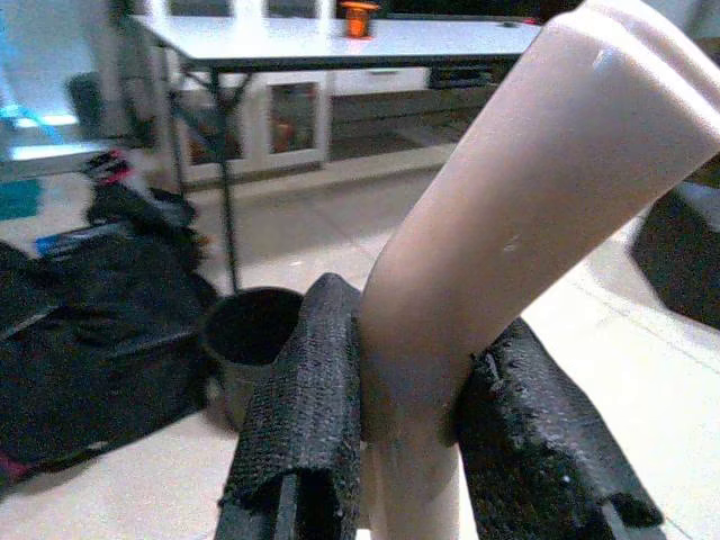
Between pixel (138, 290) and pixel (55, 452), the one lying at greater depth is pixel (138, 290).
The photo places pixel (433, 448) at a depth of 0.08 m.
The distance from pixel (138, 290) to pixel (55, 452) is 0.34 m.
